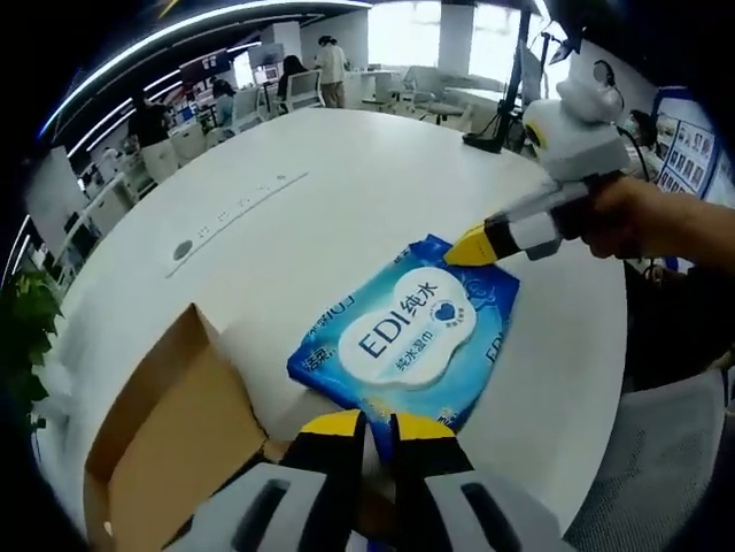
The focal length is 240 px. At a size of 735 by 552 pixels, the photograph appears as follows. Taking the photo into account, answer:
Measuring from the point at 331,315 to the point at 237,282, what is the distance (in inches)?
5.75

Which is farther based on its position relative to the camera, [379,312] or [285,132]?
[285,132]

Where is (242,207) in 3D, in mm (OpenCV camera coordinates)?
(-220, -149, 327)

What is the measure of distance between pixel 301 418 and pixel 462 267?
0.592ft

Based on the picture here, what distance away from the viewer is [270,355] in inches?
7.79

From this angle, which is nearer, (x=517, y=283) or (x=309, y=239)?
(x=517, y=283)

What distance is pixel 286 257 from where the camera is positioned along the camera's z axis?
0.858ft

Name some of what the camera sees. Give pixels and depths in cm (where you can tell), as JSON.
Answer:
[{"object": "open cardboard shoe box", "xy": [172, 443]}, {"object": "wide white table", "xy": [345, 173], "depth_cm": 36.7}]

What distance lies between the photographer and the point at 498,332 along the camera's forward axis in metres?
0.158

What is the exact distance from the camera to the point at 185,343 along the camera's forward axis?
0.549 ft

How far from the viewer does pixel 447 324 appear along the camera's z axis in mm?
164

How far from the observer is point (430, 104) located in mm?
1923

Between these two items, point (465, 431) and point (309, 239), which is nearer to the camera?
point (465, 431)

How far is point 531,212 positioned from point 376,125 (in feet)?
1.894

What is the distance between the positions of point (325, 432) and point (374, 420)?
0.058 m

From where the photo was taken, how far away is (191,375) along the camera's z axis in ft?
0.545

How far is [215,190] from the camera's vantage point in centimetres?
37.6

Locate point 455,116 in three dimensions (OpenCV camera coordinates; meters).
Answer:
(0.843, -2.009, 2.004)
